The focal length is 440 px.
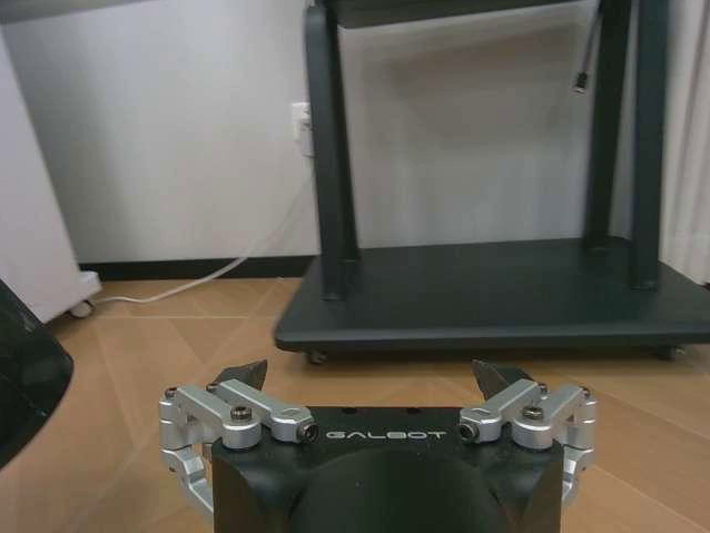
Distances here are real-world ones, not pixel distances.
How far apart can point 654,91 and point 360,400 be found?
633 mm

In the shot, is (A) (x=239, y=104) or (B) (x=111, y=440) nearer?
(B) (x=111, y=440)

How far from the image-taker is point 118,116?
3.537 ft

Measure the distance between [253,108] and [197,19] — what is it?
0.729 ft

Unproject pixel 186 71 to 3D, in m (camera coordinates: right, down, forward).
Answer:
(-0.396, -0.457, 1.013)

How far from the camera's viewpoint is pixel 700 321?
60.8 centimetres

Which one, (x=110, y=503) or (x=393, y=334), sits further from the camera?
(x=393, y=334)

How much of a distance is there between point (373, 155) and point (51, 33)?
0.83 metres

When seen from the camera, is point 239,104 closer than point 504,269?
No

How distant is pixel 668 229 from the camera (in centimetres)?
83.2

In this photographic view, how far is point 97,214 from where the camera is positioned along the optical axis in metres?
1.19

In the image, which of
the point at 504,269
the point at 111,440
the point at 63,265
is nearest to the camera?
the point at 111,440

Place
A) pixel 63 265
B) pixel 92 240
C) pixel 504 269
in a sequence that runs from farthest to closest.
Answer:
1. pixel 92 240
2. pixel 63 265
3. pixel 504 269

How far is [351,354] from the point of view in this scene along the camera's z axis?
2.514ft

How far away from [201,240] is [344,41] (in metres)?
0.61

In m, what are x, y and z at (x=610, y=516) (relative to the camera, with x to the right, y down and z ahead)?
(0.258, 0.253, 0.438)

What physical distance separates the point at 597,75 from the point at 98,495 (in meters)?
1.02

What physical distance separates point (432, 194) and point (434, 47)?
0.31m

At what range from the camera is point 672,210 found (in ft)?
2.67

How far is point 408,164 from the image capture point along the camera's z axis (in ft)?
3.29

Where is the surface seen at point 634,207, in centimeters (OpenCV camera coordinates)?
(43.4, -9.2, 67.8)

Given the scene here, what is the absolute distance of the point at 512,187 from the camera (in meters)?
0.98

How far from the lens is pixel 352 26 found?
2.804 feet
